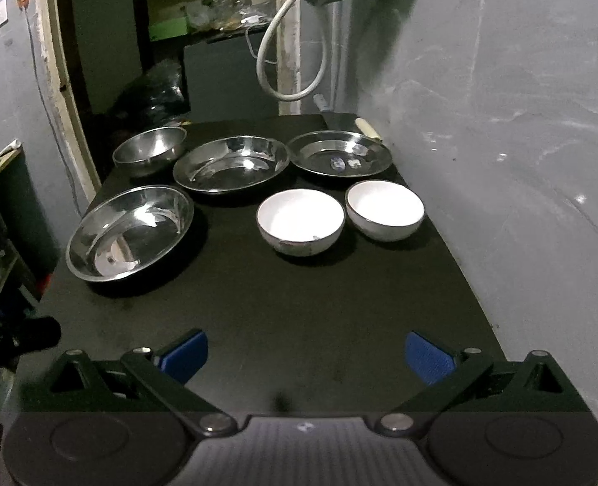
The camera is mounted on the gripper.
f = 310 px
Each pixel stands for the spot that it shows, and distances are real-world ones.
How distant is the spot at [361, 205] from the spot at [108, 72]? Reply in plain English.
Somewhere around 190.7 cm.
What is the distance between the camera and the spot at [519, 162]? Reply in plain English.
The camera is 20.2 cm from the spot at [519, 162].
Along the viewing direction, how far away is the spot at [128, 38]? Reply in plain English.
I'd say 142.5 cm.
